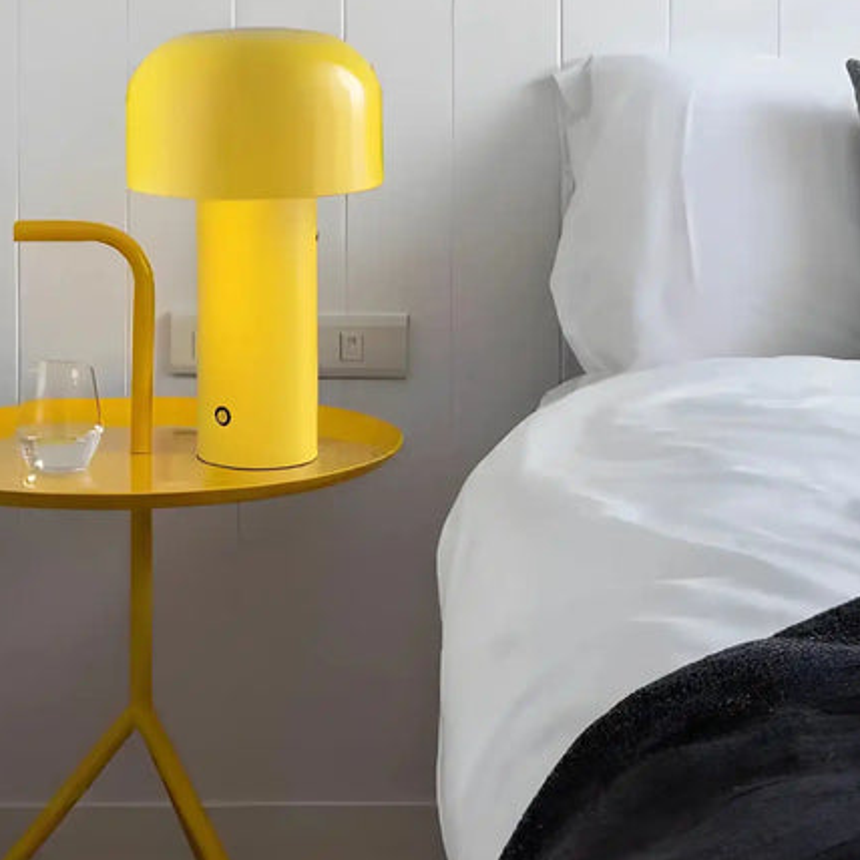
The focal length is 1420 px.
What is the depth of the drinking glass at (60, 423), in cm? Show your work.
Edge pixels: (60, 360), (60, 475)
Physical size: about 11.9 cm
Size in pixels = 475 - 360 = 115 px
Depth = focal length * physical size / size in pixels = 1420 * 11.9 / 115 = 146.9 cm
